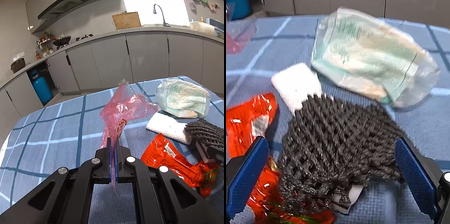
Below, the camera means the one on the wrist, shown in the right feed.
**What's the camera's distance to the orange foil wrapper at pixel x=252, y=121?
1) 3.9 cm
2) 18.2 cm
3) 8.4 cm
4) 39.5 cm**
2)

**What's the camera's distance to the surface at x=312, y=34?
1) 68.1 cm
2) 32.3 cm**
2)

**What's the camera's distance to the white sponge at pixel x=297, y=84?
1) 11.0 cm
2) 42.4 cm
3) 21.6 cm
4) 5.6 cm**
3)

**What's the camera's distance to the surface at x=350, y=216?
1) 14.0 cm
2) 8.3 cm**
1)

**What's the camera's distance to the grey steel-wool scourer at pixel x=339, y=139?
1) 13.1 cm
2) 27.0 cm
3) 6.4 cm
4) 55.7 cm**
1)

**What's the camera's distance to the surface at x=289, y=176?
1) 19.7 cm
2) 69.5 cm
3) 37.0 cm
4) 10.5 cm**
4)

